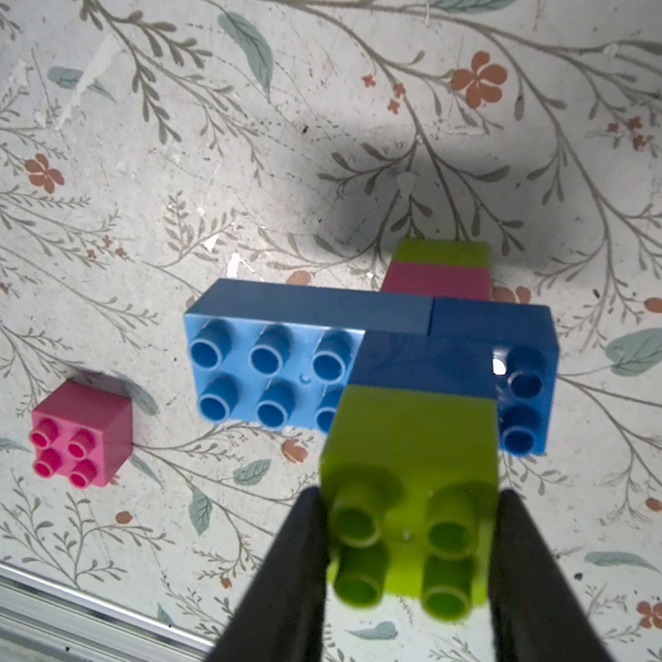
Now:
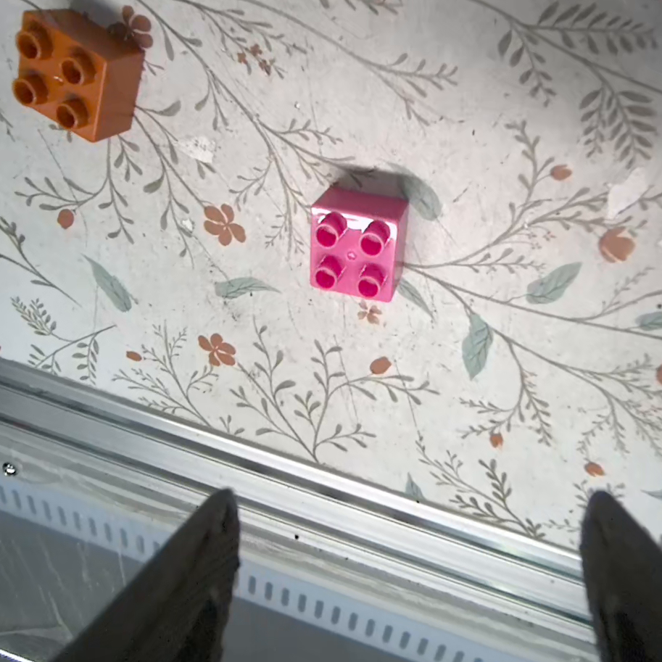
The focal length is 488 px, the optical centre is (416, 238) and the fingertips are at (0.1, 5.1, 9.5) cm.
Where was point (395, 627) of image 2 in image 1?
out of view
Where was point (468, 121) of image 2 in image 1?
[170, 350]
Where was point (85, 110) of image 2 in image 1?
out of view
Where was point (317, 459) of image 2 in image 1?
[79, 585]
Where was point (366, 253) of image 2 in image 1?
[73, 455]
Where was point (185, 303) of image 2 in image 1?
out of view
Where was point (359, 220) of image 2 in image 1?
[70, 425]
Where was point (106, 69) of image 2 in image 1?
out of view
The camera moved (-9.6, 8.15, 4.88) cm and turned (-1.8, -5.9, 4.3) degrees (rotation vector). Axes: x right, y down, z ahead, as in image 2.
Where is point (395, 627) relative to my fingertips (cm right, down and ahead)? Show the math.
Same point in image 1: out of view, so can't triangulate
Estimated depth ≈ 29.1 cm
Right of the camera ≈ -1.2 cm
Down from the camera ≈ 21.7 cm
From the fingertips = (right, down, depth) − fingertips = (-1.2, 21.7, 29.1) − (0.1, 5.1, 9.5) = (-1.3, 16.6, 19.6) cm
Between the fingers? no
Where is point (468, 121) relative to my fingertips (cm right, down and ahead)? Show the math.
Same point in image 1: (170, 350)
Lens distortion: small
With the camera's turn undone = (170, 350) rotated by (1.8, 5.9, -4.3) degrees = (239, 345)
Disparity in x = 239 − 468 = -229 px
Pixels from centre = 239 − 416 = -177 px
Depth = (focal length × move right − pixels from centre × move ahead) ÷ disparity = (488 × (-9.6) − (-177) × 4.88) ÷ (-229) = (-4684.8 − (-863.76)) ÷ (-229) = -3821.04 ÷ (-229) = 16.7 cm
Right of the camera ≈ 1.8 cm
Down from the camera ≈ -3.7 cm
From the fingertips = (right, down, depth) − fingertips = (1.8, -3.7, 16.7) − (0.1, 5.1, 9.5) = (1.7, -8.8, 7.2) cm
Between the fingers? no
